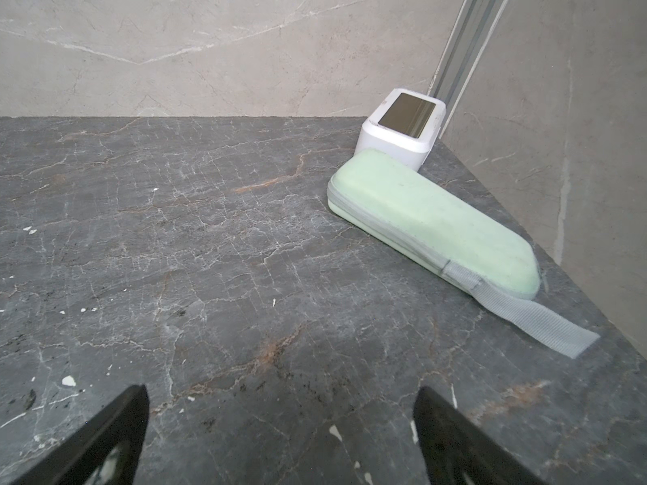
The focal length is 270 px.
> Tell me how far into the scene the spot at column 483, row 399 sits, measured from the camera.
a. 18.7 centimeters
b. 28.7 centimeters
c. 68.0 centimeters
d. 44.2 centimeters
a
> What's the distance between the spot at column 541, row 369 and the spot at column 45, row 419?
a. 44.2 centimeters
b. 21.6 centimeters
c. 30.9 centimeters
c
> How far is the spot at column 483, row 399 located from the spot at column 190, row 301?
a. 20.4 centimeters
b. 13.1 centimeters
a
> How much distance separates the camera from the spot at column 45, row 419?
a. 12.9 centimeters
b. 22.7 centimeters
a
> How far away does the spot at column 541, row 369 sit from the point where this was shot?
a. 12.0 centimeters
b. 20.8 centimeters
b
